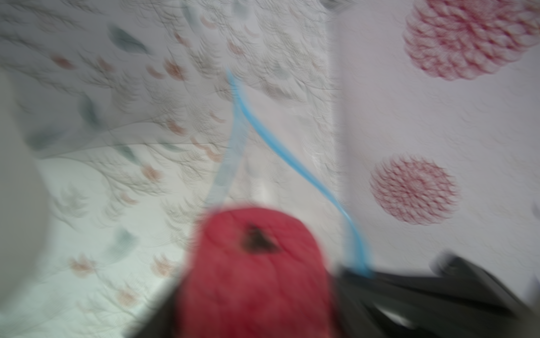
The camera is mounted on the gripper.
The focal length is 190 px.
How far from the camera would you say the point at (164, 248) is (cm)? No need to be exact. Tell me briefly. Roughly 20 cm from the viewpoint.
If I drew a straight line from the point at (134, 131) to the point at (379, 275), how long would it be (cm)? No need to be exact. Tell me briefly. About 22 cm, straight-line.
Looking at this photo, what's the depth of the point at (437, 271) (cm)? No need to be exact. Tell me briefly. I'd estimate 14 cm.
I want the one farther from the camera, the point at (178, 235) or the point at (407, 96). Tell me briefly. The point at (407, 96) is farther.
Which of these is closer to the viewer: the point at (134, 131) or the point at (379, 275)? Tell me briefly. That's the point at (379, 275).
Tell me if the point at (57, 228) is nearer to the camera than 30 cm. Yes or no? Yes
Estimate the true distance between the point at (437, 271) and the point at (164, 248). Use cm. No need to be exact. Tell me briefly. That's roughly 24 cm.
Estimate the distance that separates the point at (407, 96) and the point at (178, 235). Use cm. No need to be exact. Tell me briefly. Just about 62 cm.
